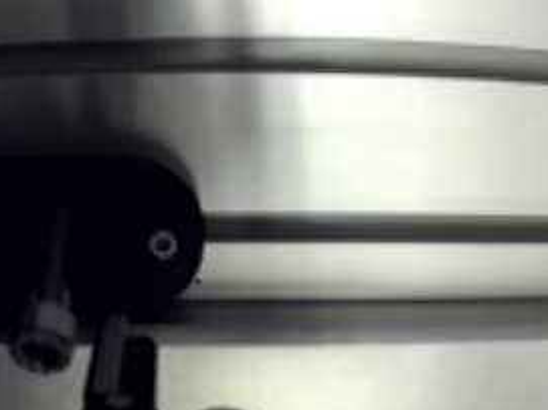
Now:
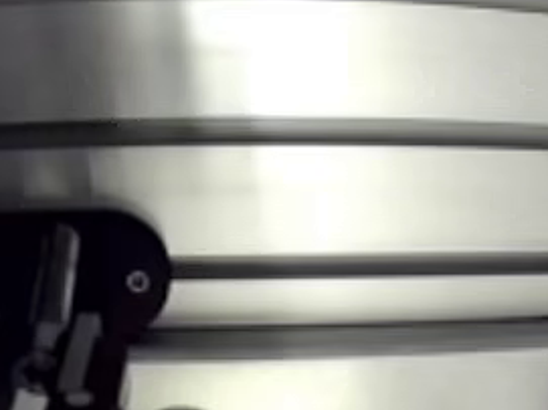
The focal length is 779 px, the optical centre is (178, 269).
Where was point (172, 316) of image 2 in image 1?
[205, 285]
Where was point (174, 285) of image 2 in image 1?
[208, 249]
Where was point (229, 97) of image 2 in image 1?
[284, 13]
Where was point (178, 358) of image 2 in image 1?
[217, 339]
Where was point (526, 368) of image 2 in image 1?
out of view
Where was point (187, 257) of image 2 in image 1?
[224, 213]
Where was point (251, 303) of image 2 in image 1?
[308, 272]
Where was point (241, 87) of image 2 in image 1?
[297, 1]
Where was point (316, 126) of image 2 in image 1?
[394, 52]
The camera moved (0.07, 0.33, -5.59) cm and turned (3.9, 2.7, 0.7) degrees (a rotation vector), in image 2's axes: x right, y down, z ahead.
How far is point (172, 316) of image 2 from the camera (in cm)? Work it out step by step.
Same point in image 1: (205, 285)
Lens distortion: small
With the camera's turn undone = (205, 285) rotated by (-3.9, -2.7, -0.7) degrees = (169, 338)
Shift in y = 338 - 316 = 22 px
Pixels from centre = 338 - 269 = 69 px
Depth = (focal length * move down - pixels from centre * move ahead) / shift = (779 * 0.33 - 69 * (-5.59)) / 22 = (257.07 - (-385.71)) / 22 = 642.78 / 22 = 29.2 cm
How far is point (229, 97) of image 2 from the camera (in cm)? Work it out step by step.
Same point in image 1: (284, 13)
Lens distortion: too large to triangulate
Estimated depth ≈ 25.1 cm
